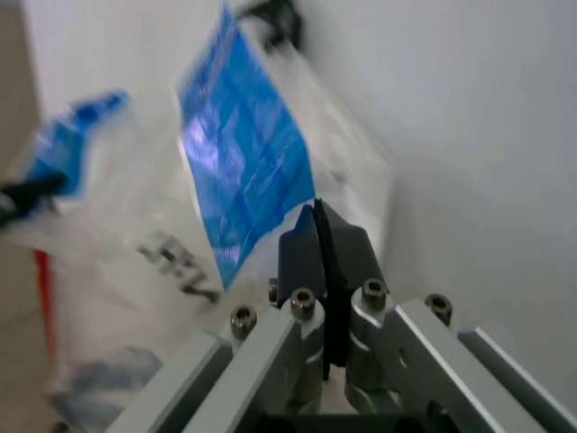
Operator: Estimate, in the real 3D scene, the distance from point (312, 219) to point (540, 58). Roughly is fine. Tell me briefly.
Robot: Estimated: 23cm.
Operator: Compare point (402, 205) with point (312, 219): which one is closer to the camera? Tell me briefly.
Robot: Point (312, 219).
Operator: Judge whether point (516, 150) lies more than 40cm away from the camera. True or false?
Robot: false
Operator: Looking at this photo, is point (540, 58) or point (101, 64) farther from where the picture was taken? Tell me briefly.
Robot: It's point (101, 64).
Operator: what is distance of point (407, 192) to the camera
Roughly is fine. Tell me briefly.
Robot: Looks like 29cm.
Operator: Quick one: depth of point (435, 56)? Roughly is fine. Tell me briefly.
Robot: 26cm from the camera.
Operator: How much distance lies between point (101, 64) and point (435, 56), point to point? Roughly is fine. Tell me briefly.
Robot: Around 62cm, point to point.
